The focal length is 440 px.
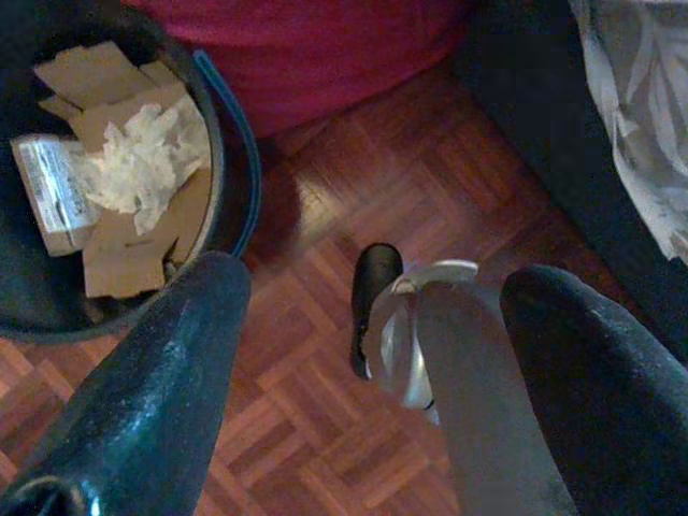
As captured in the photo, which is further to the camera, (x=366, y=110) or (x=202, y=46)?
(x=366, y=110)

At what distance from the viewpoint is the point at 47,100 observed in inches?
17.73

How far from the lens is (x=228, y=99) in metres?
0.355

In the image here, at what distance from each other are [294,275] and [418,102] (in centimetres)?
30.3

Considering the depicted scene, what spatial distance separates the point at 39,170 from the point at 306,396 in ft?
1.438

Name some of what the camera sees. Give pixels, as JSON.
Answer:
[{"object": "wastebasket", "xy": [231, 140]}]

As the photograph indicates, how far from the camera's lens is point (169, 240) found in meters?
0.447

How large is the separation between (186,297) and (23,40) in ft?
1.535

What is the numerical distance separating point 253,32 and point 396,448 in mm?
570

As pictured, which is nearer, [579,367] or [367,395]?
[579,367]

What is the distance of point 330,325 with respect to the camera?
629 mm

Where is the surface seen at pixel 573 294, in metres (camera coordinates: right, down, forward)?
(0.043, 0.007, 0.080)

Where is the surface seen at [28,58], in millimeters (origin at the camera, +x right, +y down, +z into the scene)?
(-299, -191, 411)

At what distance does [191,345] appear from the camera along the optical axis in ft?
0.217

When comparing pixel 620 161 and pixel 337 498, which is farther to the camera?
pixel 337 498

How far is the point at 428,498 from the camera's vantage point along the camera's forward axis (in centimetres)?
64.2

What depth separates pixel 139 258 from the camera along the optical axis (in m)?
0.453

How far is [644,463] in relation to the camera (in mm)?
60
